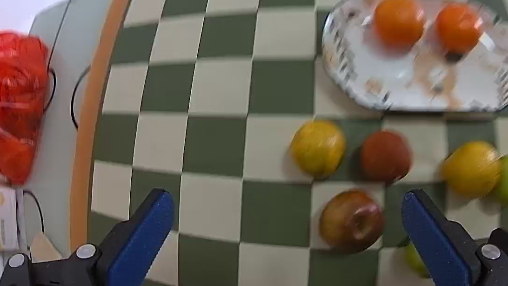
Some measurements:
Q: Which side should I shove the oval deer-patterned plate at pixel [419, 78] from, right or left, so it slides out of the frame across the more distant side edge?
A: right
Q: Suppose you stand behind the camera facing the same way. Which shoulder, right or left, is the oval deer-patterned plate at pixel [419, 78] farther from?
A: left
